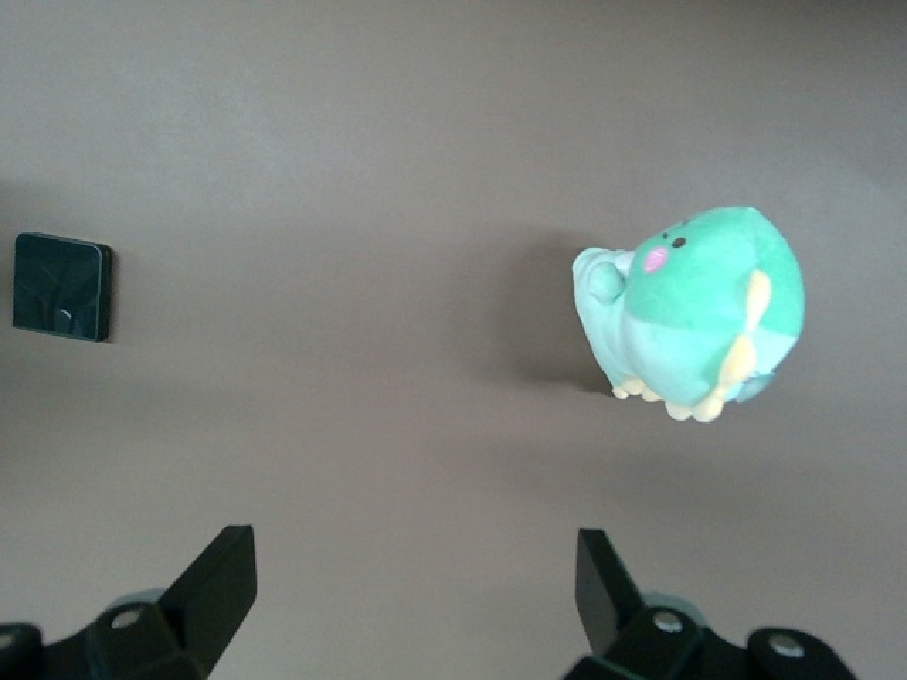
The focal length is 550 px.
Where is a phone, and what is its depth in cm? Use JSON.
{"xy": [64, 288], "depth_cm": 46.1}
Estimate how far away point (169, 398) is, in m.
0.495
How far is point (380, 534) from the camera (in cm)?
52.2
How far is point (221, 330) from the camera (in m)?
0.485
